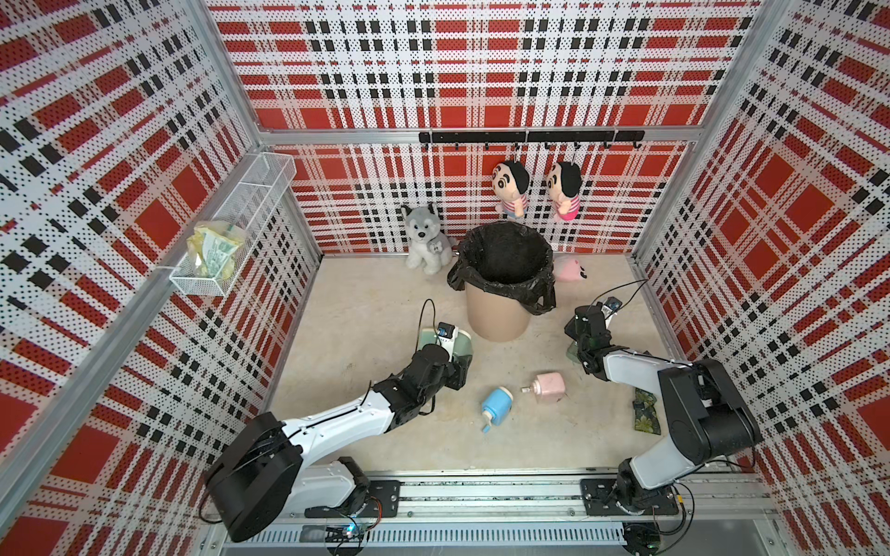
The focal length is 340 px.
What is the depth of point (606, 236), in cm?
122.4
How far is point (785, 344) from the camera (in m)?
0.705
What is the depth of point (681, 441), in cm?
48.5
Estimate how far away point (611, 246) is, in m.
1.261
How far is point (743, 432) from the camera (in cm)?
45.7
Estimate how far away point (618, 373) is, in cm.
65.0
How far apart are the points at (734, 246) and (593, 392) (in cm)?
50.5
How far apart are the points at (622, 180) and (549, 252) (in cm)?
42.5
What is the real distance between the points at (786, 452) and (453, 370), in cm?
71.9
